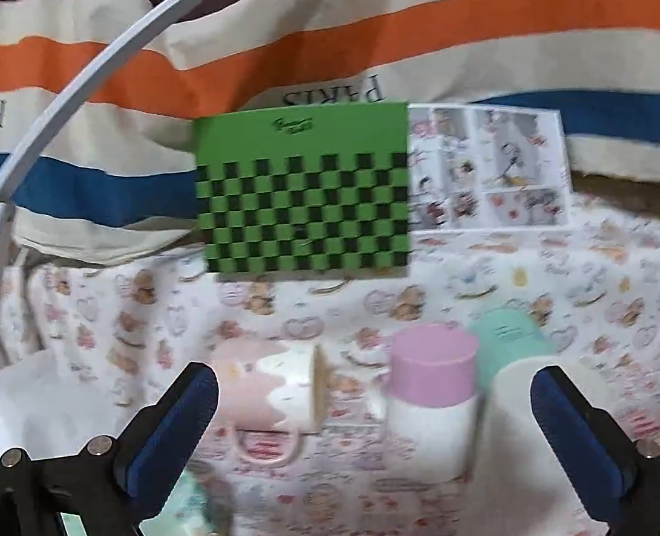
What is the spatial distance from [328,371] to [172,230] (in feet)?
0.741

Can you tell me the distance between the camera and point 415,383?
0.229 meters

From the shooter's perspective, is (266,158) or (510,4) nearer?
(266,158)

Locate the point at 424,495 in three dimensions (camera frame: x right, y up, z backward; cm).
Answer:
(6.5, -16.8, -23.0)

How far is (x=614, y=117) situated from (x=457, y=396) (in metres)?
0.385

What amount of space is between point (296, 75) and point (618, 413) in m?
0.484

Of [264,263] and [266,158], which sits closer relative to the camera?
[266,158]

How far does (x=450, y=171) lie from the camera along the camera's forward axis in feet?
1.309

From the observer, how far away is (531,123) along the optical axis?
39.7cm

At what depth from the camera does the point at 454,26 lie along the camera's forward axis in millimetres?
356

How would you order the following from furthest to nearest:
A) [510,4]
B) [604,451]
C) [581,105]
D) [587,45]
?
1. [581,105]
2. [510,4]
3. [587,45]
4. [604,451]

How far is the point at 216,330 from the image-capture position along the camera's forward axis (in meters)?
0.342

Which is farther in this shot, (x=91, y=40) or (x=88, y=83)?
(x=91, y=40)

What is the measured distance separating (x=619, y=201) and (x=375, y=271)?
0.379m

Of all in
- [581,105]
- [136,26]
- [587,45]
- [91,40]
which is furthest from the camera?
[581,105]

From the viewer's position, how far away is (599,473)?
5.6 centimetres

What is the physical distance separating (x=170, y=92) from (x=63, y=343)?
1.044 ft

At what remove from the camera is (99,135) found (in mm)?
315

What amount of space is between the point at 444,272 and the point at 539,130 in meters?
0.254

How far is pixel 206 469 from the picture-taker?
0.874 ft

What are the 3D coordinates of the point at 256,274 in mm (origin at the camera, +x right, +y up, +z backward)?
(-65, -5, -326)

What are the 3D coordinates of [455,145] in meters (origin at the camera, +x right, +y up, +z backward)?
(0.144, 0.143, -0.400)

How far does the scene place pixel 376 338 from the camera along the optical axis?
34.4cm
